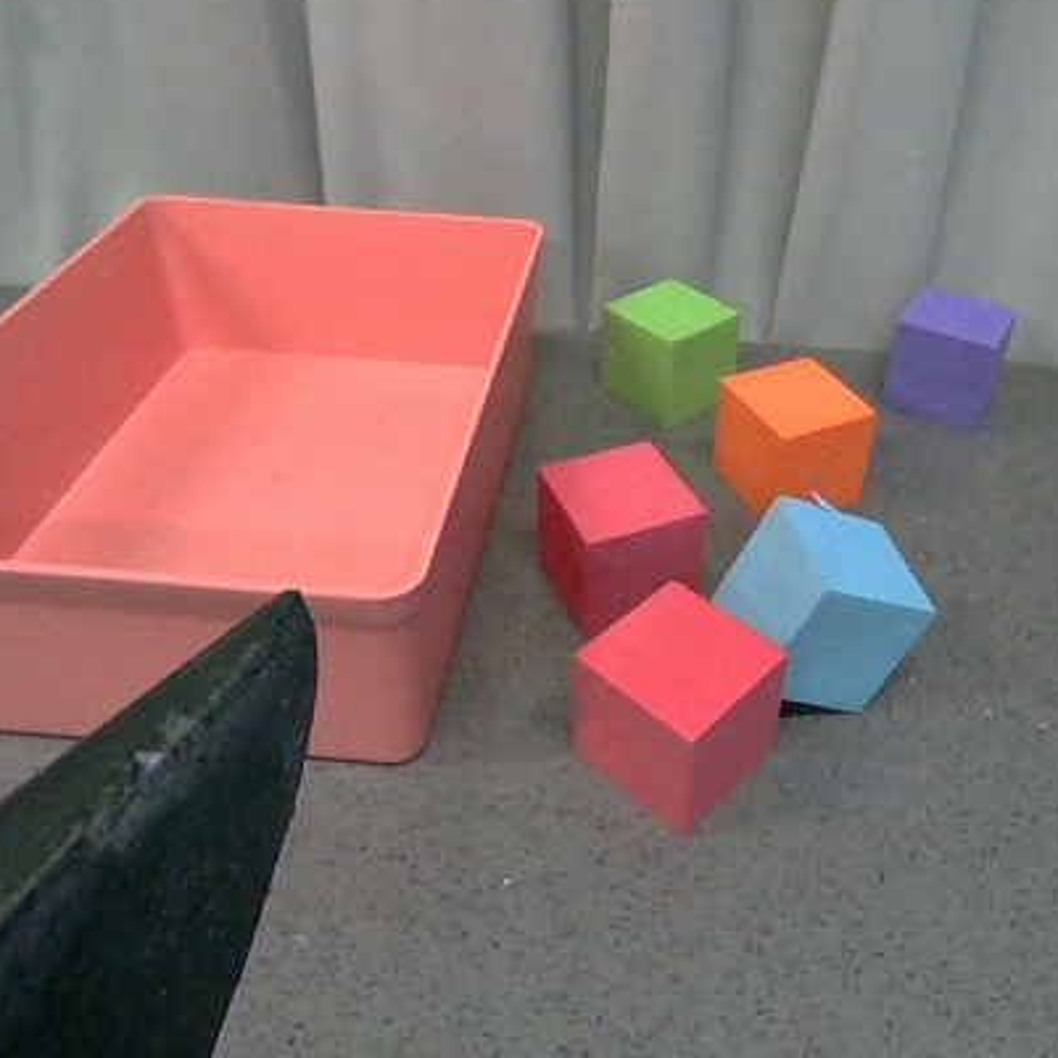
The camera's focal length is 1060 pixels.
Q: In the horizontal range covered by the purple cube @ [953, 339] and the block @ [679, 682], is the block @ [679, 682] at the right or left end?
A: left
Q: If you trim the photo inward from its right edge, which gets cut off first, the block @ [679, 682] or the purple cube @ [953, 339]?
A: the purple cube
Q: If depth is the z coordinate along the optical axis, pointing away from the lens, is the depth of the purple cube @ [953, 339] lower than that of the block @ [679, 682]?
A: no
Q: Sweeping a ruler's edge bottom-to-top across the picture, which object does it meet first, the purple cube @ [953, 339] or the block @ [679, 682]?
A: the block
